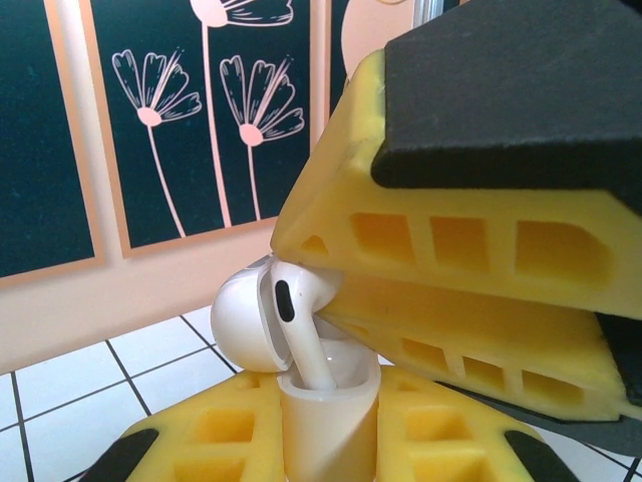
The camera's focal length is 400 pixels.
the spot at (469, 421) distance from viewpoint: 6.4 cm
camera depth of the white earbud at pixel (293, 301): 7.4 cm
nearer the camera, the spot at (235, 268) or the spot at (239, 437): the spot at (239, 437)
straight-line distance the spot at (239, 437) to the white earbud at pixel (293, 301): 2.5 cm
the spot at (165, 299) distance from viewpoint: 56.9 cm
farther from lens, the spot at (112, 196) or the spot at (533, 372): the spot at (112, 196)
